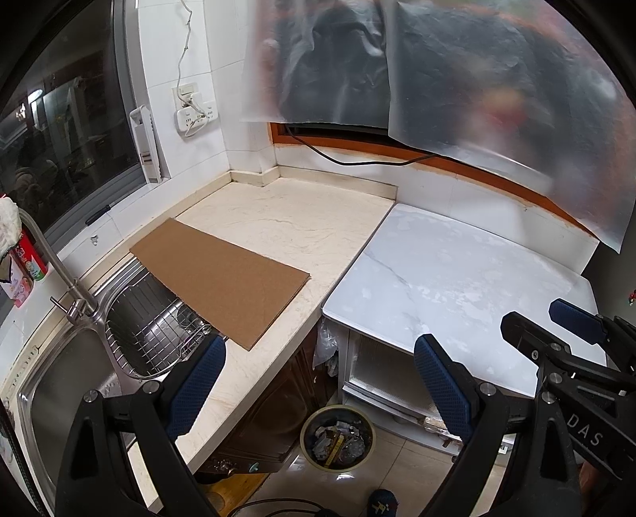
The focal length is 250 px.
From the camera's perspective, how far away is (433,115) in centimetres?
35.1

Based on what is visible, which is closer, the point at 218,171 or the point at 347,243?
the point at 347,243

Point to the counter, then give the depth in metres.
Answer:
[278, 222], 0.570 metres

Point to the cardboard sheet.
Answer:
[223,278]

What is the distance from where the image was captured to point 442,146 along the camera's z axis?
38.4 centimetres

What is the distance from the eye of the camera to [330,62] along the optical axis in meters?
0.40

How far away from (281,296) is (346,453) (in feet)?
2.28

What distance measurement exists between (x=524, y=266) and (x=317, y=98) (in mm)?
617

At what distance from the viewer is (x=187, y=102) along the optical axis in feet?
1.66

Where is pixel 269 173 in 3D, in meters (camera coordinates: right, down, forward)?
(-0.152, -0.309, 0.737)

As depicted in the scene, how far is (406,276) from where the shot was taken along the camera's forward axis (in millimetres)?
421

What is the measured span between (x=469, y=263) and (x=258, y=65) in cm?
69.2

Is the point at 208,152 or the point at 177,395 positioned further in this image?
the point at 208,152

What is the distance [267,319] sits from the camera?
0.36m

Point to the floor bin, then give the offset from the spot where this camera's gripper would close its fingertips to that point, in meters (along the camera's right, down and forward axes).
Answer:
(338, 437), offset (0.079, 0.575, 0.604)

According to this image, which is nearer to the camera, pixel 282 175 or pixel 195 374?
pixel 195 374

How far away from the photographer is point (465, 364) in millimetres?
286

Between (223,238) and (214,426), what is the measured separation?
411mm

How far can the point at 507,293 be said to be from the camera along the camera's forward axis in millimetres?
364

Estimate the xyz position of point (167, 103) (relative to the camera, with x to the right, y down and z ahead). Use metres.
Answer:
(-0.419, -0.466, 0.473)
